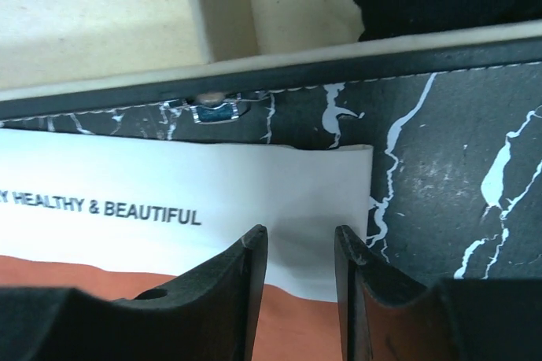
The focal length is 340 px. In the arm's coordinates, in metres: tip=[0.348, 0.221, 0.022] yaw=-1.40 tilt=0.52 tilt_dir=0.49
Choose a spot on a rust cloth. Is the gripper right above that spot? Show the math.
Rust cloth: pixel (296, 345)
Spot straight below the gripper: (301, 226)
Error right in the picture ≈ -0.005 m
Error up in the picture ≈ -0.076 m
Picture right, in the arm's axes = (cos(yaw), sin(yaw)) = (cos(-1.40), sin(-1.40)) = (0.170, -0.985)
Picture up, in the arm's axes = (-sin(yaw), cos(yaw)) = (0.985, 0.170)
Move = error right × picture right + error up × picture up = -0.005 × (0.170, -0.985) + (-0.076) × (0.985, 0.170) = (-0.076, -0.008) m
New position = tip + move = (0.348, 0.221) + (-0.076, -0.008) = (0.272, 0.213) m
Length of the move = √((-0.076)² + (-0.008)²) = 0.076 m
Lined up (within 0.02 m)? 0.076 ≥ 0.02, so no
